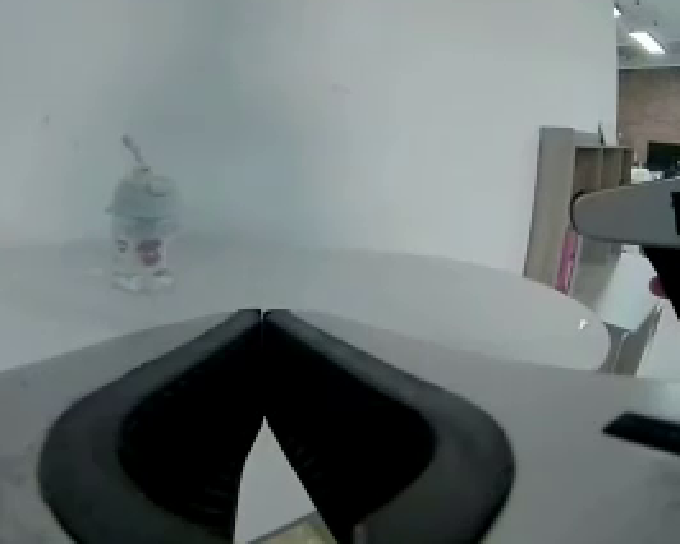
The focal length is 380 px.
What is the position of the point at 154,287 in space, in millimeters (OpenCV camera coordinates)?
(-228, 30, 468)

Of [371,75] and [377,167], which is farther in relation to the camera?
[377,167]

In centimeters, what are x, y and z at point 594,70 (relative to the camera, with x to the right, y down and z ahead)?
(120.9, -79.7, 151.6)

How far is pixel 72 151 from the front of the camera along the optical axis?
492 millimetres

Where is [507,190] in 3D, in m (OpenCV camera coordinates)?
(0.545, -0.235, 1.243)

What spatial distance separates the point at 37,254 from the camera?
0.480 metres

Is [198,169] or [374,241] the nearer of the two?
[198,169]

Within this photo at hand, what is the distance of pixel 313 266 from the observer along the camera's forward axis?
635 mm

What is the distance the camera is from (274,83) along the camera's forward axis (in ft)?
2.130

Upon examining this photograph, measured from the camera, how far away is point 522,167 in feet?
4.169

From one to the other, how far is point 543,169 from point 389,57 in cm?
81.8

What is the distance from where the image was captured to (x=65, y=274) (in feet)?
1.470

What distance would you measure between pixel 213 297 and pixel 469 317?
323 mm

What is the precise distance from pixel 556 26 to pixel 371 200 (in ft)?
3.558

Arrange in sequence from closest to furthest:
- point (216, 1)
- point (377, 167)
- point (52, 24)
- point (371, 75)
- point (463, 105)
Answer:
point (52, 24) → point (216, 1) → point (371, 75) → point (377, 167) → point (463, 105)

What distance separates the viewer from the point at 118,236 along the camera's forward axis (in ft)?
1.416

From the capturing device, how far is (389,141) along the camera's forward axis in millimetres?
868

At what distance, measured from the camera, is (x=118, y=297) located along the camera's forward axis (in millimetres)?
432

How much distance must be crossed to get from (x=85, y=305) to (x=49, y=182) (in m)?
0.249

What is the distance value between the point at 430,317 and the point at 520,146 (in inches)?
37.96

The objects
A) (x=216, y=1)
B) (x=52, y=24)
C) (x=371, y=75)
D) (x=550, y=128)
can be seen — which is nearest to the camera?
(x=52, y=24)

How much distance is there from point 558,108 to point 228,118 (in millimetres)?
1304

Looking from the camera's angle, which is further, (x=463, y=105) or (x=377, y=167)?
(x=463, y=105)
